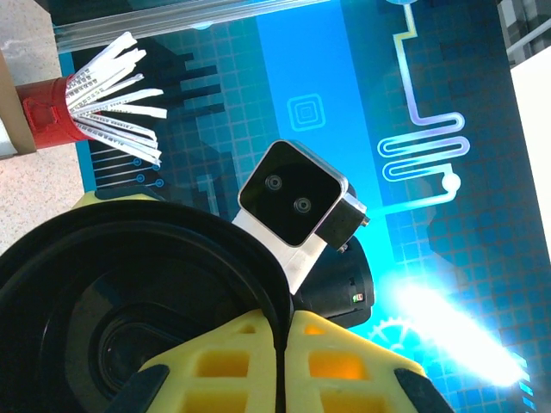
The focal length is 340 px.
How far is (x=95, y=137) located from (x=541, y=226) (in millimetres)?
914

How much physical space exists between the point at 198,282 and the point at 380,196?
686mm

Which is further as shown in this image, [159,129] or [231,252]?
[159,129]

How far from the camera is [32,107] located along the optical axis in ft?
1.45

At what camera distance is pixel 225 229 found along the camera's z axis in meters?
0.09

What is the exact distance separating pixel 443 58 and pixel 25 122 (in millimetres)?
805

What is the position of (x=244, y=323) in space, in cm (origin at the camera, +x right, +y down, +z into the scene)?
(-0.7, 2.8, 8.1)

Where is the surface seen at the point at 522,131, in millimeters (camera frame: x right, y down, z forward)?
(557, -169, 749)

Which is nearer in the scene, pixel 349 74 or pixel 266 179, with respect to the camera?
pixel 266 179

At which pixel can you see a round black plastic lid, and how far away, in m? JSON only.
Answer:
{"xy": [128, 284], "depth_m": 0.105}

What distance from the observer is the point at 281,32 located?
74.3 cm

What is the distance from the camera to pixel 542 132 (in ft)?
2.33

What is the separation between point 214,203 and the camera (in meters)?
0.73

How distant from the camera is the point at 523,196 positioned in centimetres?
74.4

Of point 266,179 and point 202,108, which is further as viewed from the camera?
point 202,108

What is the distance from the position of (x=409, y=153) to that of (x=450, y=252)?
0.779 feet

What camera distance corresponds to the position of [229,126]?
2.414 feet

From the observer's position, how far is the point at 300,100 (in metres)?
0.74
